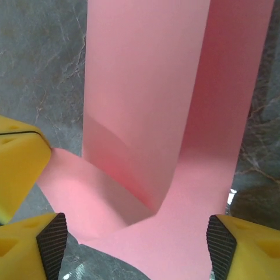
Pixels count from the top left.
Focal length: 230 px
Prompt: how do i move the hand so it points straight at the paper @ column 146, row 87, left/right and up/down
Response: Right by 0 inches and up by 2 inches.

